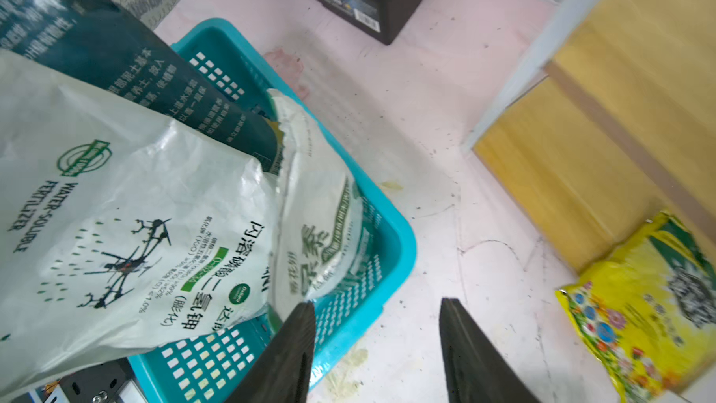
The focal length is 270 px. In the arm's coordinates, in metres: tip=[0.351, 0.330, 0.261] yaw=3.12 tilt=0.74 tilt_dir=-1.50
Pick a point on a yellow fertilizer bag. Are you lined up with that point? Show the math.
Yellow fertilizer bag: at (655, 314)
Spot straight below the gripper: (389, 272)
Offset right in the image ≈ 0.232 m
Offset up in the image ≈ -0.032 m
Image right, in the arm's axes = (cos(yaw), sin(yaw)) = (cos(3.12), sin(3.12)) = (-1.000, 0.022)
Image up, in the arm's axes = (-sin(yaw), cos(yaw)) = (-0.022, -1.000)
Move = offset right * image right + offset up * image up = 0.232 * (-1.000, 0.022) + (-0.032) * (-0.022, -1.000) = (-0.231, 0.037) m
Target = tip + move = (0.351, 0.330) + (-0.231, 0.037) = (0.120, 0.367) m
Distance to move = sqrt((-0.231)^2 + 0.037^2) = 0.234 m
Lined up (within 0.02 m)? 0.234 >= 0.02, so no
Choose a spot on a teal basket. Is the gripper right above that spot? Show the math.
Teal basket: at (190, 372)
Spot straight below the gripper: (389, 272)
Offset right in the image ≈ -0.196 m
Offset up in the image ≈ -0.091 m
Image right, in the arm's axes = (cos(yaw), sin(yaw)) = (cos(3.12), sin(3.12)) = (-1.000, 0.022)
Image up, in the arm's axes = (-sin(yaw), cos(yaw)) = (-0.022, -1.000)
Move = offset right * image right + offset up * image up = -0.196 * (-1.000, 0.022) + (-0.091) * (-0.022, -1.000) = (0.198, 0.087) m
Target = tip + move = (0.351, 0.330) + (0.198, 0.087) = (0.549, 0.417) m
Distance to move = sqrt(0.198^2 + 0.087^2) = 0.216 m
Lined up (within 0.02 m)? 0.216 >= 0.02, so no
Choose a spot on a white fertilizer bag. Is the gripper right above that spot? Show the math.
White fertilizer bag: at (138, 212)
Spot straight below the gripper: (389, 272)
Offset right in the image ≈ -0.161 m
Offset up in the image ≈ 0.040 m
Image right, in the arm's axes = (cos(yaw), sin(yaw)) = (cos(3.12), sin(3.12)) = (-1.000, 0.022)
Image up, in the arm's axes = (-sin(yaw), cos(yaw)) = (-0.022, -1.000)
Move = offset right * image right + offset up * image up = -0.161 * (-1.000, 0.022) + 0.040 * (-0.022, -1.000) = (0.160, -0.044) m
Target = tip + move = (0.351, 0.330) + (0.160, -0.044) = (0.511, 0.286) m
Distance to move = sqrt(0.160^2 + (-0.044)^2) = 0.166 m
Lined up (within 0.02 m)? 0.166 >= 0.02, so no
